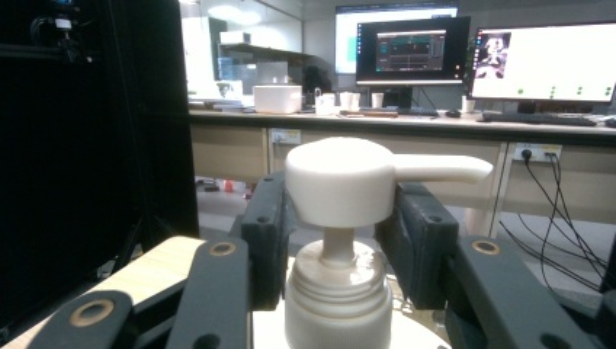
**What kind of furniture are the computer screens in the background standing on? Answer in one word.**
Desk

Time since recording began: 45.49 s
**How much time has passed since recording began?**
45.49 s

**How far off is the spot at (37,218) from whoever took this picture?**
about 4 ft

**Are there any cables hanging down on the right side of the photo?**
Yes, several dark cables hang down on the right side.

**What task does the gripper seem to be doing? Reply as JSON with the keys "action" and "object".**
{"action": "gripping", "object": "white pump dispenser top"}

